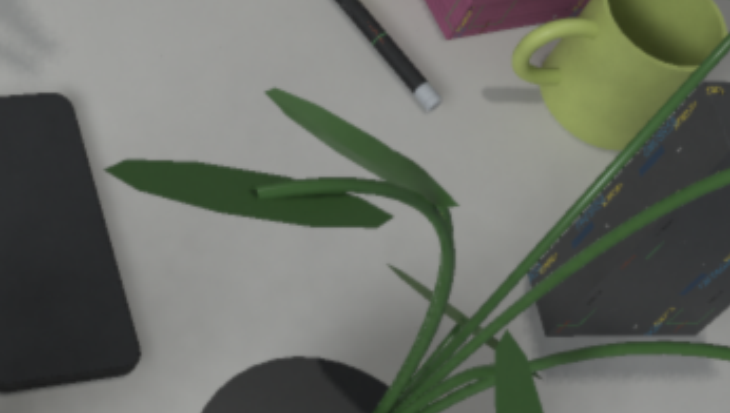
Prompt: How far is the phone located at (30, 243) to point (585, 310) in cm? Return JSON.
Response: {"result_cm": 27.9}

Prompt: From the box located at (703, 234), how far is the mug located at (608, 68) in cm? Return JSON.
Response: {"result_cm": 14.3}

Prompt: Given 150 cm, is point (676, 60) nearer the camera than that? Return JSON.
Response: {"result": true}

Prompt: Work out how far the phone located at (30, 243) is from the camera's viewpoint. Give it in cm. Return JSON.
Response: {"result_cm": 75.8}

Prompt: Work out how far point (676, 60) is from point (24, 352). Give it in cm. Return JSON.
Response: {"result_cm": 42.2}

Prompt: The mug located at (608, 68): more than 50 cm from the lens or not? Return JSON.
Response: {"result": true}

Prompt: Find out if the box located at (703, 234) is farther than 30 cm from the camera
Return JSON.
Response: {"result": true}

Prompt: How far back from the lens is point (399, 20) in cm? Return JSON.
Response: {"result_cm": 93.0}

